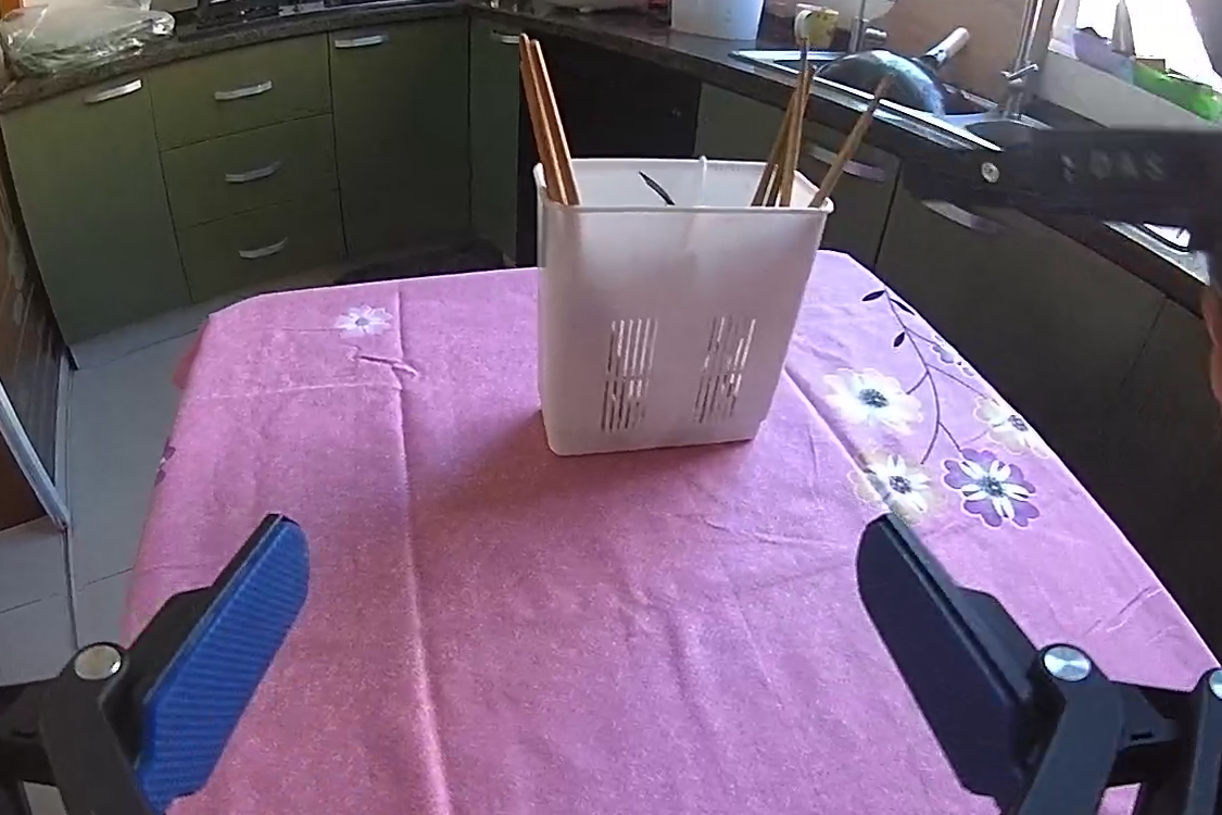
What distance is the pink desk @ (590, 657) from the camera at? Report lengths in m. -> 0.279 m.
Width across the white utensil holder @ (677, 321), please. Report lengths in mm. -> 137 mm.
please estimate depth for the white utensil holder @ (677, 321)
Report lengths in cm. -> 33.7 cm.
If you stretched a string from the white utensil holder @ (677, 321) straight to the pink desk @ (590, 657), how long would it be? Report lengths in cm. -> 17.0 cm.
